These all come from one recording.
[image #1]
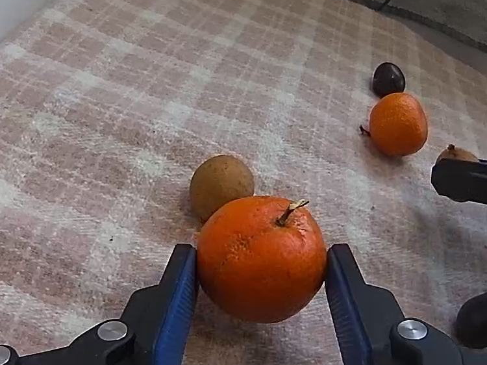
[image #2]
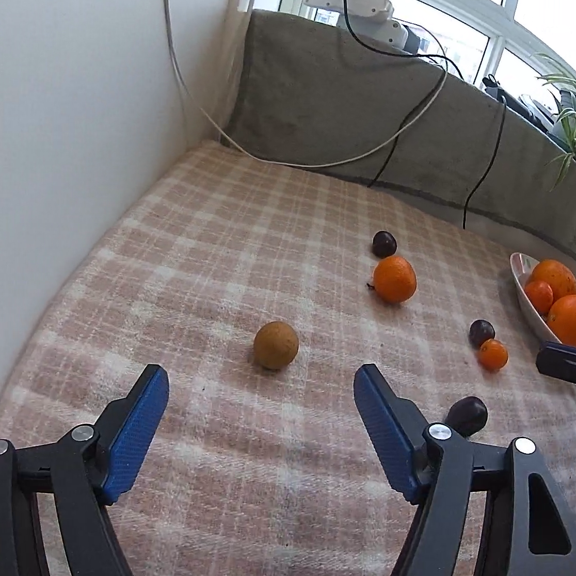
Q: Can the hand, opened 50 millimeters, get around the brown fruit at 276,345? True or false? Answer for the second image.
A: true
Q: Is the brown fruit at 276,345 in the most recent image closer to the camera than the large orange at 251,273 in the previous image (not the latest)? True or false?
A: false
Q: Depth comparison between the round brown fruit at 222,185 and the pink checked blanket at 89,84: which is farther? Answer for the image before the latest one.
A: the pink checked blanket
